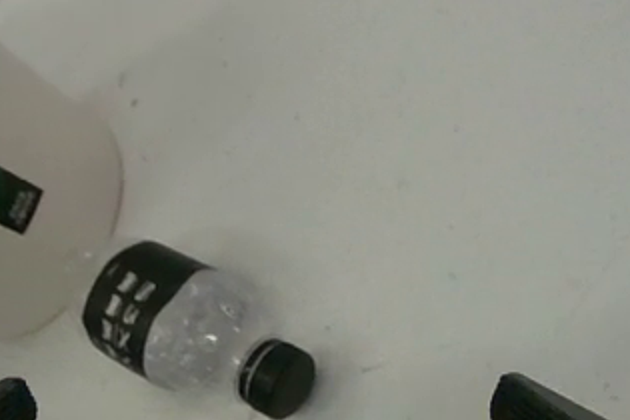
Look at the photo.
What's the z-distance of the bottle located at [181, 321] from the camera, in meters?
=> 0.337 meters
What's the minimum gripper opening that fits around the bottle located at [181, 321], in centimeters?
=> 5.5 centimeters
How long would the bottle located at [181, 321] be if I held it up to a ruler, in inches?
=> 4.4 inches
